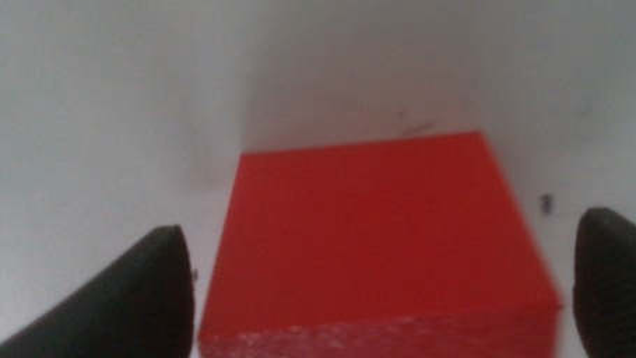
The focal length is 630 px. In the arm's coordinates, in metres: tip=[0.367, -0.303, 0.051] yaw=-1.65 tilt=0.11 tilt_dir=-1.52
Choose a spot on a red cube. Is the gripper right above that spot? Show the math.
Red cube: at (376, 239)
Where the gripper would land: (395, 261)
Offset right in the image ~ -0.005 m
Offset up in the image ~ 0.011 m
Image right, in the arm's axes = (cos(yaw), sin(yaw)) = (cos(-1.65), sin(-1.65)) = (-0.079, -0.997)
Image up, in the arm's axes = (-sin(yaw), cos(yaw)) = (0.997, -0.079)
Move = offset right * image right + offset up * image up = -0.005 * (-0.079, -0.997) + 0.011 * (0.997, -0.079) = (0.011, 0.004) m
Target = tip + move = (0.367, -0.303) + (0.011, 0.004) = (0.378, -0.299) m
Length of the move = sqrt(0.011**2 + 0.004**2) = 0.012 m
Lined up (within 0.02 m)? 0.012 < 0.02, so yes
